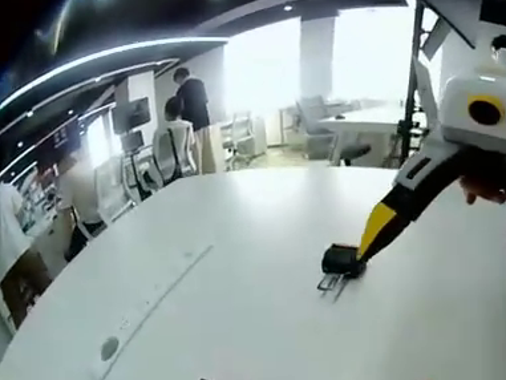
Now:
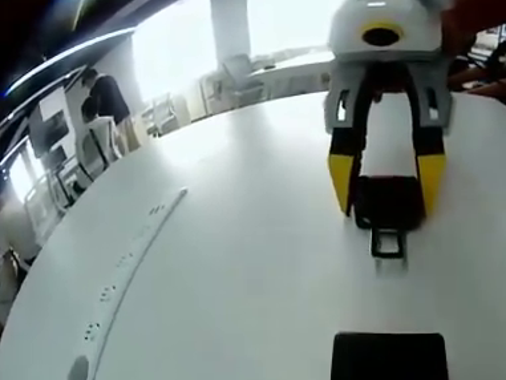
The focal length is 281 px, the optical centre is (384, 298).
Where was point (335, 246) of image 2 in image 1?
[279, 319]
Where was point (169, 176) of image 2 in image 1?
[211, 220]
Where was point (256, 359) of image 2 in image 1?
[208, 372]
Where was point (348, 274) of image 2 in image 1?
[276, 340]
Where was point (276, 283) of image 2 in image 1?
[237, 333]
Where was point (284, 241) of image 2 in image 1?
[253, 306]
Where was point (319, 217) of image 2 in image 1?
[281, 295]
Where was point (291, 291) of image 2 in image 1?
[241, 341]
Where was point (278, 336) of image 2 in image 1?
[223, 364]
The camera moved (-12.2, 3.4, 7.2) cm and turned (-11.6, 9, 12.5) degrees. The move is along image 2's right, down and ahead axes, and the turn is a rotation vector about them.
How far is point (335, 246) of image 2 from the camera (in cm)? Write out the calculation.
Same point in image 1: (279, 319)
Lens distortion: too large to triangulate
Depth by eye ≈ 19.9 cm
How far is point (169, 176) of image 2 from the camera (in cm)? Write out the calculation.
Same point in image 1: (211, 220)
Lens distortion: too large to triangulate
Depth by eye ≈ 30.8 cm
